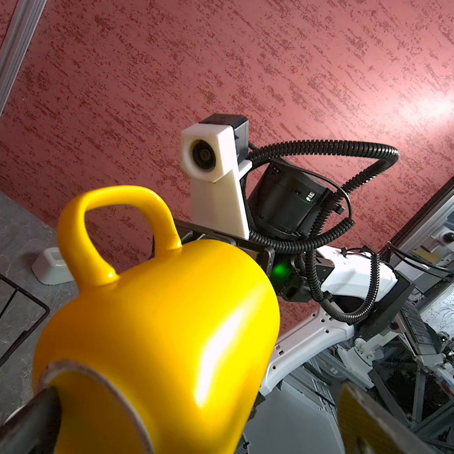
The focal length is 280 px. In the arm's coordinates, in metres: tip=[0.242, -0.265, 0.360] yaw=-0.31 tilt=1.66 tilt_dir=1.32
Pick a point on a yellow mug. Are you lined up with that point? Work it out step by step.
Yellow mug: at (152, 354)
Where the gripper would land, going straight down: (198, 399)
Offset right in the image ≈ -0.024 m
Offset up in the image ≈ -0.006 m (as if seen from straight overhead; perspective puts the point's pixel above the landing spot)
Image right, in the arm's axes = (cos(yaw), sin(yaw)) = (cos(-0.31), sin(-0.31)) = (0.952, -0.305)
Image up, in the arm's axes = (-sin(yaw), cos(yaw)) = (0.305, 0.952)
Move = offset right × image right + offset up × image up = -0.024 × (0.952, -0.305) + (-0.006) × (0.305, 0.952) = (-0.025, 0.002) m
New position = tip + move = (0.242, -0.265) + (-0.025, 0.002) = (0.217, -0.263) m
Length of the move = √((-0.025)² + 0.002²) = 0.025 m
Lined up (within 0.02 m)? 0.025 ≥ 0.02, so no
